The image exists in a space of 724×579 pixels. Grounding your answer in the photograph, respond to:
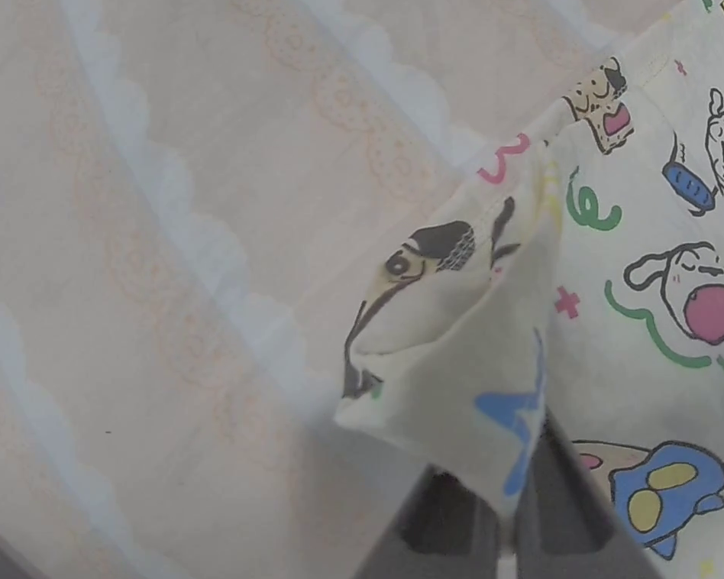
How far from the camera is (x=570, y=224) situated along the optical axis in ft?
0.326

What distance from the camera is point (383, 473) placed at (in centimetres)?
10.8

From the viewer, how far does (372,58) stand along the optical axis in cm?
11.9

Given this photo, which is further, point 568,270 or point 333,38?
point 333,38

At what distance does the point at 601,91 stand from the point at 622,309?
75 millimetres

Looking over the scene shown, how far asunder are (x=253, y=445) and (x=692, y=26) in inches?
8.92

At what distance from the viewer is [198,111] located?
4.73 inches

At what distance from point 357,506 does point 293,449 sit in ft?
0.074

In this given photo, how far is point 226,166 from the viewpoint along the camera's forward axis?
11.8cm

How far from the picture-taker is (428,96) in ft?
0.380

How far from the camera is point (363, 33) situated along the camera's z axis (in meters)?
0.120

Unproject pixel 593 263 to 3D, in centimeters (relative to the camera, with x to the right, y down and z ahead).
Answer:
(6.3, -0.5, 9.7)

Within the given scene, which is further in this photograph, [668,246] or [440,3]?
[440,3]

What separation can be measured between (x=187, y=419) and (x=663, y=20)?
22.2cm

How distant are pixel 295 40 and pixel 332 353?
100 millimetres

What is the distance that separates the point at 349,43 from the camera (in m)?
0.119

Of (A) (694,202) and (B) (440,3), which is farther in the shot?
(B) (440,3)

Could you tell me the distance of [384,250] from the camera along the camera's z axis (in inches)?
4.44

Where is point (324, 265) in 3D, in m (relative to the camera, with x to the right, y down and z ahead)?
(-0.010, -0.006, 0.114)

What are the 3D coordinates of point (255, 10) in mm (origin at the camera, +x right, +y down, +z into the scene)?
(-45, -94, 123)

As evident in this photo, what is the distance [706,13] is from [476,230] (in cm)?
16.0
